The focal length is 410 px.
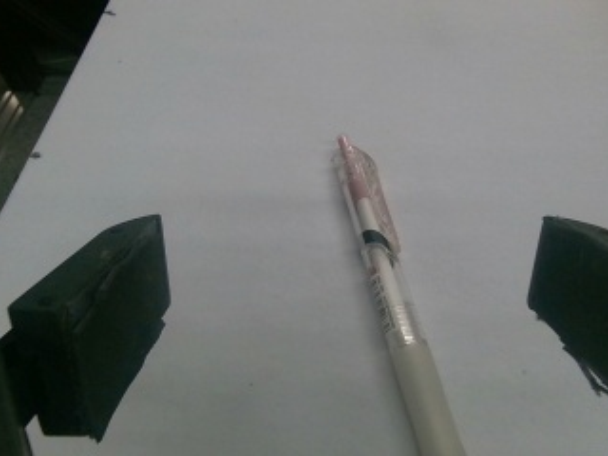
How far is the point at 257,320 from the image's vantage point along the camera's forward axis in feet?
0.464

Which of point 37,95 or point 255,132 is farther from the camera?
point 37,95

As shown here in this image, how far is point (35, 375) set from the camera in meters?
0.063

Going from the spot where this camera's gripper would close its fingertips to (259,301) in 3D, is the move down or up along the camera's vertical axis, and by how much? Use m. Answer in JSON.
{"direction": "down", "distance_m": 0.024}

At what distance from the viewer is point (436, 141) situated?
0.657 ft

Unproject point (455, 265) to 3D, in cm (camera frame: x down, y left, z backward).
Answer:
(1.4, -5.8, -15.8)

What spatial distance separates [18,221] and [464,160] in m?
0.194

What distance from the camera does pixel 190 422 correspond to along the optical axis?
120 mm

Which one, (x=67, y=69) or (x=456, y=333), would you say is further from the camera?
(x=67, y=69)

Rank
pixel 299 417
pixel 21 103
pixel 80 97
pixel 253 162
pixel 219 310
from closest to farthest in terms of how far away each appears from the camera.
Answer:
1. pixel 299 417
2. pixel 219 310
3. pixel 253 162
4. pixel 80 97
5. pixel 21 103

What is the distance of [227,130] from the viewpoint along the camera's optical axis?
201 mm

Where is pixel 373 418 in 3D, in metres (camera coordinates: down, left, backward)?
(0.057, -0.021, -0.123)

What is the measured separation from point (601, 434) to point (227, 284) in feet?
0.420

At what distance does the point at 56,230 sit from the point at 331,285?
110 millimetres

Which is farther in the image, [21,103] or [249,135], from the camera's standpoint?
[21,103]

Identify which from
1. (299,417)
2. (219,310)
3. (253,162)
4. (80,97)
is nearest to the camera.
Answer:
(299,417)

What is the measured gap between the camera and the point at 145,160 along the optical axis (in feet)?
0.614

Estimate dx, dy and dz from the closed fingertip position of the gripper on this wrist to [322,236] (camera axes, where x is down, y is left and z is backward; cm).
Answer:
(0.1, 0.3, -5.3)

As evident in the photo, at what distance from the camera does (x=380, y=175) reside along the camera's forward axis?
18.6 centimetres

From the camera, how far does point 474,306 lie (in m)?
0.148

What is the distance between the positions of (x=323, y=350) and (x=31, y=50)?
1680mm

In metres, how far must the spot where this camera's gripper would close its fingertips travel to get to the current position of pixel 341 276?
0.045

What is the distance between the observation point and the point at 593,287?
0.251ft

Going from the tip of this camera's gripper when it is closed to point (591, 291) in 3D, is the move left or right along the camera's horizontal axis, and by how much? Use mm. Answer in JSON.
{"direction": "right", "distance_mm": 44}

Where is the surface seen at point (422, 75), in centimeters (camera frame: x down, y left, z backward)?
(-8.7, -6.7, -23.3)

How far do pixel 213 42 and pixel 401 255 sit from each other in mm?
177

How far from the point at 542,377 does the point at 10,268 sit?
0.619 ft
